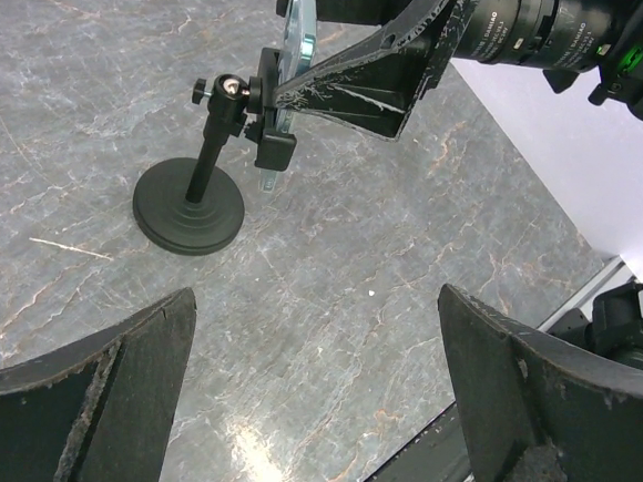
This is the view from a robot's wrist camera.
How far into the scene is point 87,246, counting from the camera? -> 39.5 cm.
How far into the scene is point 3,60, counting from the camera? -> 44.5 cm.
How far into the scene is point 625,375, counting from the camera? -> 7.4 cm.
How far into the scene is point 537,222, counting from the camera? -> 70.9 cm.
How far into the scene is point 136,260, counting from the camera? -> 40.8 cm.
